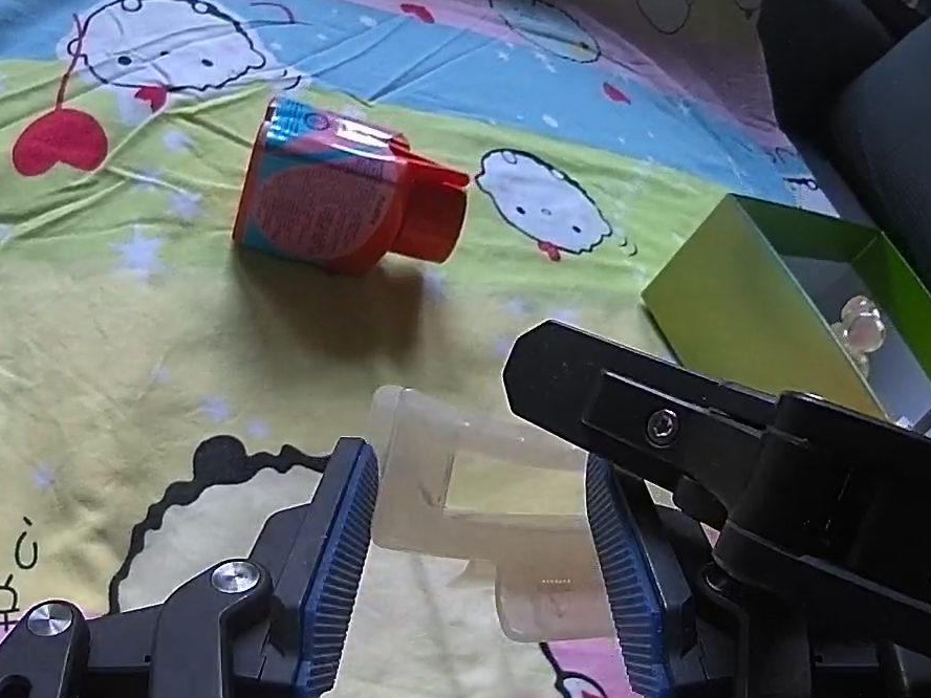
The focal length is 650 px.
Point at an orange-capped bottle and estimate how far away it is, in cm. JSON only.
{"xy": [336, 194], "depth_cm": 21.5}
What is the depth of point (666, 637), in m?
0.068
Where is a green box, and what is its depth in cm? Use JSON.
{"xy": [750, 298], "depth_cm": 26.2}
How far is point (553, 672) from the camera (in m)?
0.170
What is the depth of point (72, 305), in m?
0.181
